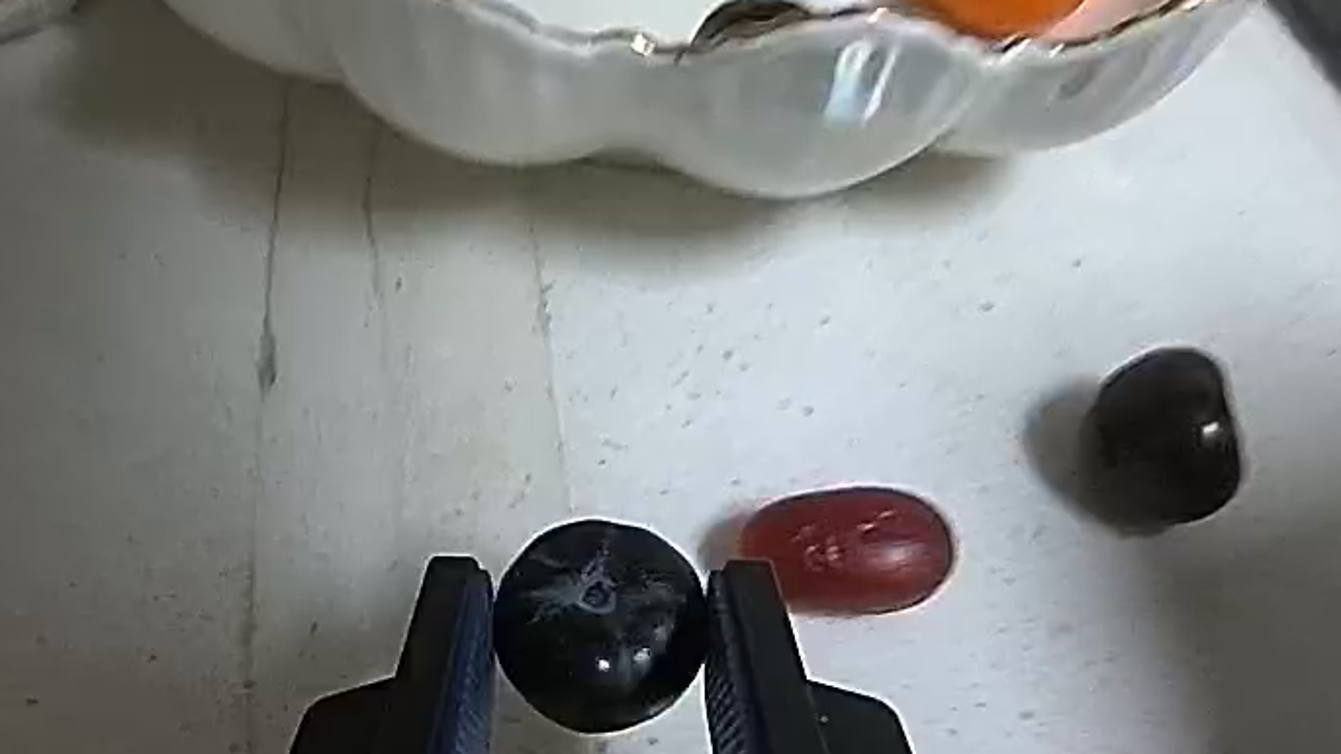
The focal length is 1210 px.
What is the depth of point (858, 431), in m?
0.20
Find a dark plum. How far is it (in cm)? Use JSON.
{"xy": [1161, 437], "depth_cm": 17.2}
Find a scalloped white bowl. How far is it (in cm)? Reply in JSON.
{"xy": [414, 51], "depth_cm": 16.8}
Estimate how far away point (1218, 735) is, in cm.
15.7
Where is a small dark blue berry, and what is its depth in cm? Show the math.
Location: (600, 623)
Opposite edges: (524, 548), (677, 702)
Size in pixels = sqrt((677 - 524)**2 + (702 - 548)**2) = 217 px
Actual size ~ 2.3 cm
Depth = focal length * actual size / size in pixels = 1210 * 2.3 / 217 = 12.8 cm
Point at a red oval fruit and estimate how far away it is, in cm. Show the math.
Location: (848, 549)
Opposite edges: (844, 486), (844, 617)
Size in pixels = 617 - 486 = 131 px
Actual size ~ 1.9 cm
Depth = focal length * actual size / size in pixels = 1210 * 1.9 / 131 = 17.5 cm
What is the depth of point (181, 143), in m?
0.24
